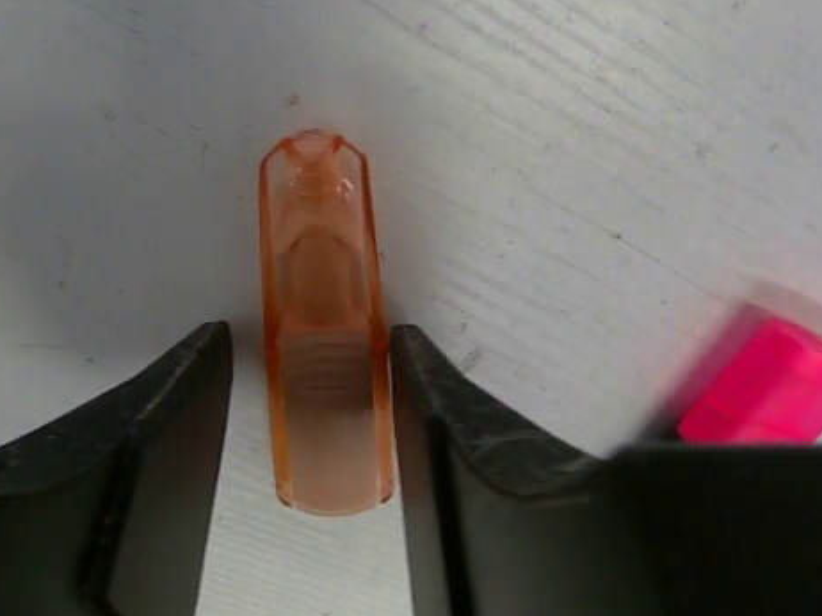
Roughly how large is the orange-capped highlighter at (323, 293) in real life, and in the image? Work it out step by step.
True span: about 8.1 cm
Edge pixels: (315, 130), (334, 512)
Span in pixels = sqrt((334 - 315)^2 + (512 - 130)^2) = 382 px
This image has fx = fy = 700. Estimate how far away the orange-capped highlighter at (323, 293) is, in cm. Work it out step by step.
Depth = focal length * true span / span in pixels = 700 * 8.1 / 382 = 14.8 cm
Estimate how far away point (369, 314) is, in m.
0.139
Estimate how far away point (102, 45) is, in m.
0.125
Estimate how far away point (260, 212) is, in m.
0.138
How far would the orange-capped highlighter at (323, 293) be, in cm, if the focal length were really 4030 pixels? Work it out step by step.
Depth = focal length * true span / span in pixels = 4030 * 8.1 / 382 = 85.5 cm
